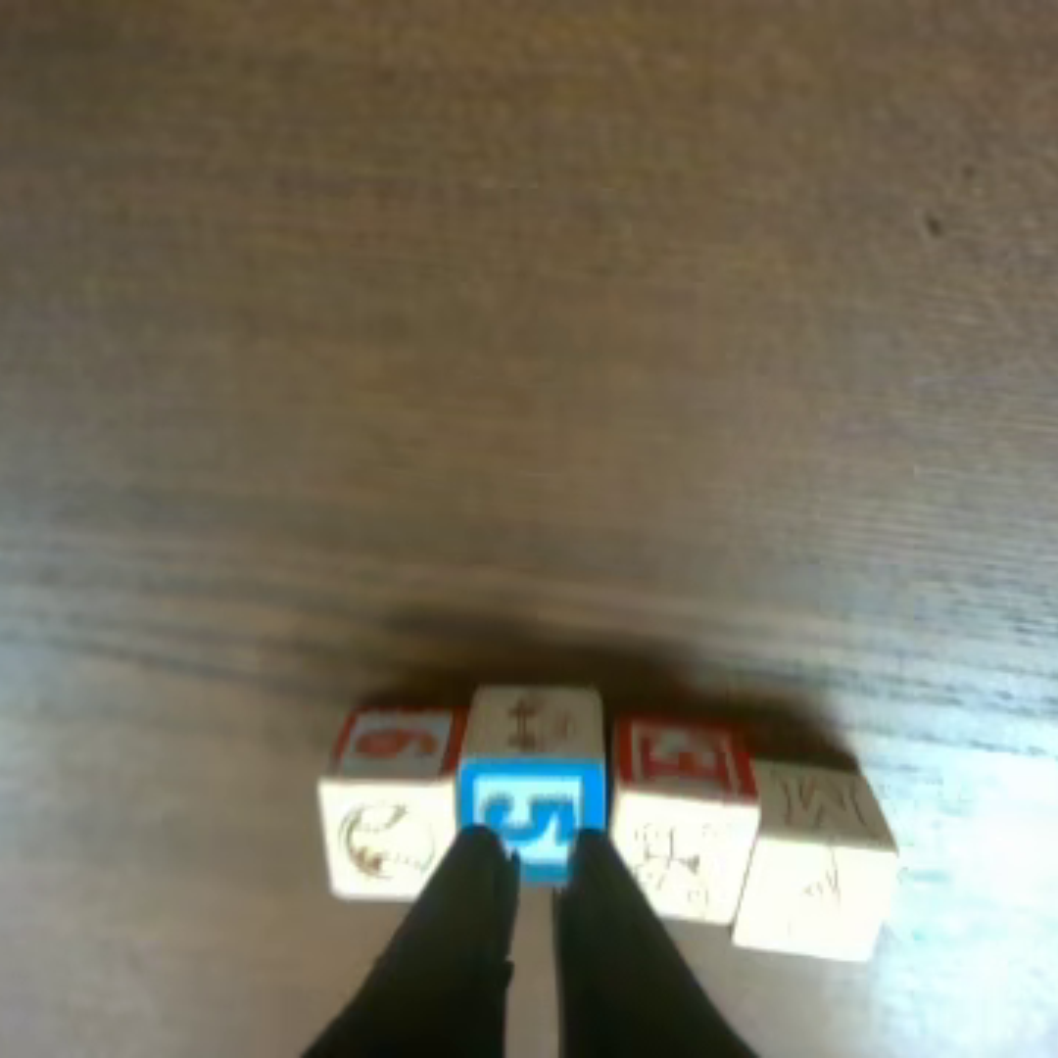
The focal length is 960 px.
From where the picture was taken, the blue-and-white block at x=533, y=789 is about 19.2 cm away.
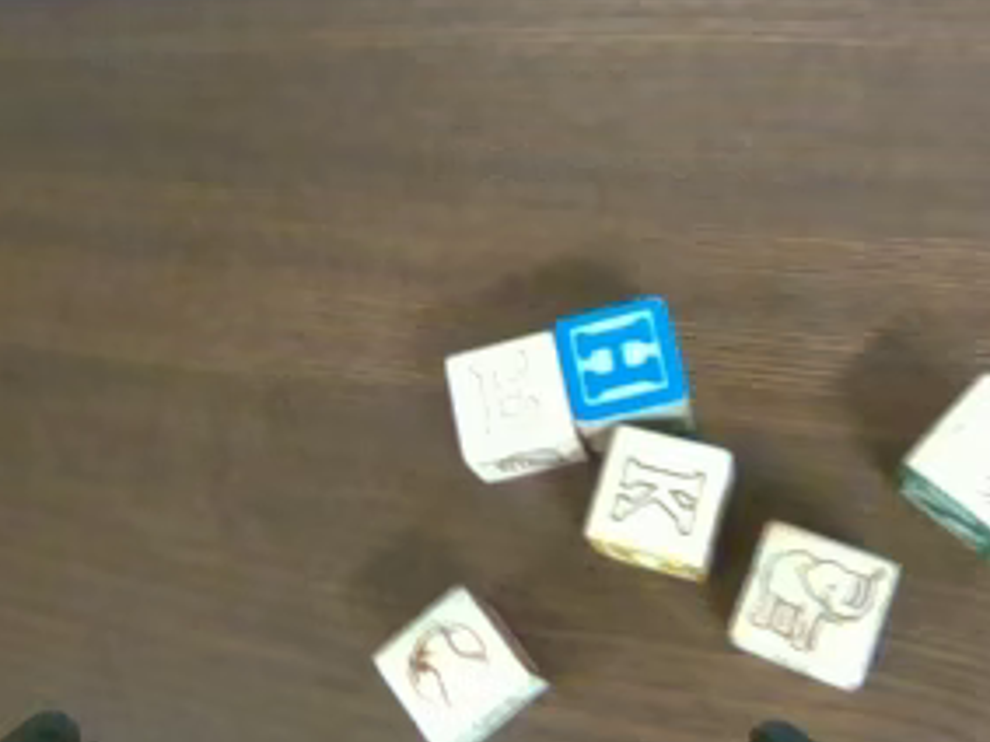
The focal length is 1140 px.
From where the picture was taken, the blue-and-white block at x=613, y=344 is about 30.4 cm away.
